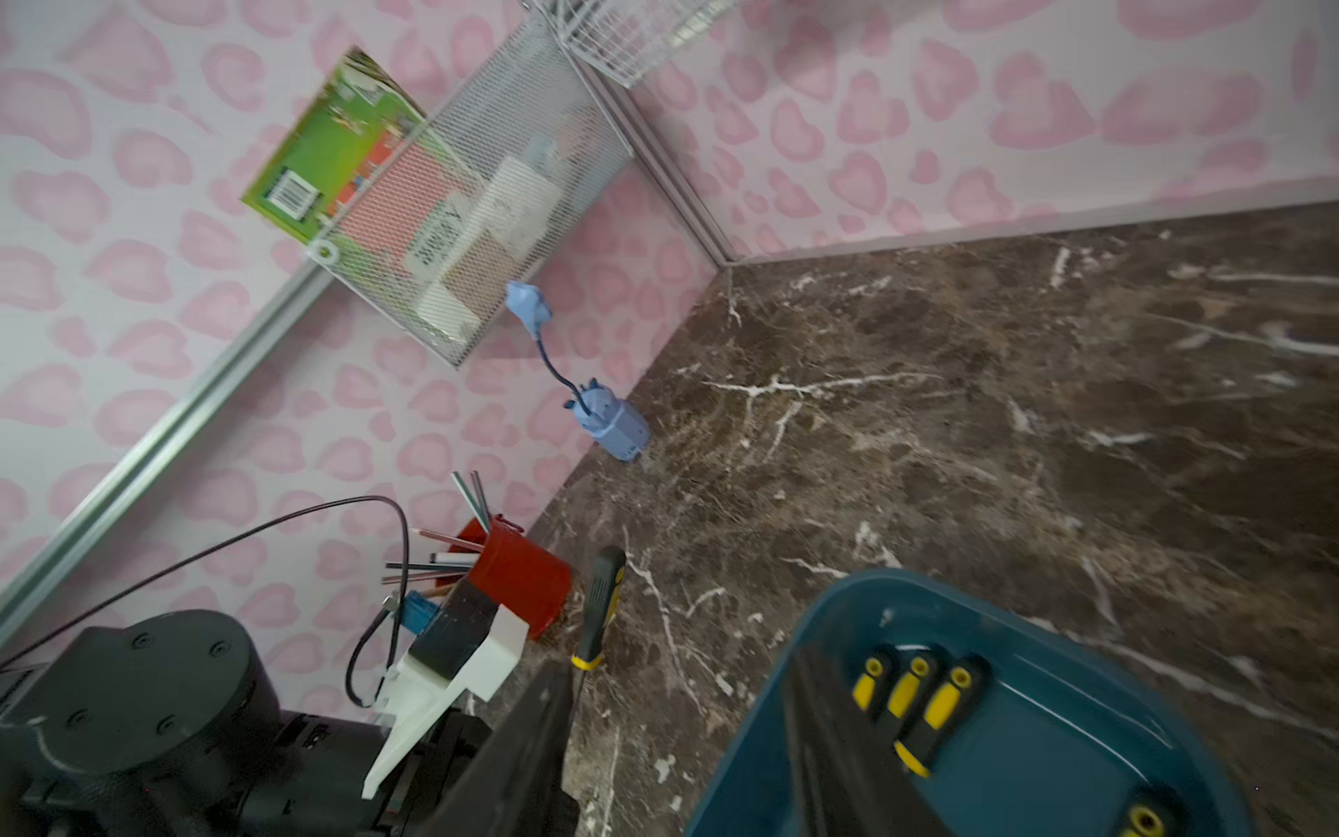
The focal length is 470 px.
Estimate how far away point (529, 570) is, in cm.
52.2
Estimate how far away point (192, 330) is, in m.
0.519
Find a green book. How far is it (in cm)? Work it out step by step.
Location: (339, 137)
Endpoints: (265, 217), (392, 78)
Size in the image = sqrt((392 - 265)**2 + (217 - 78)**2) = 188 px
Actual size ~ 18.8 cm
Distance = focal length * actual size / size in the image = 470 * 18.8 / 188 = 47.0 cm
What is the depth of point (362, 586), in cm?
65.3
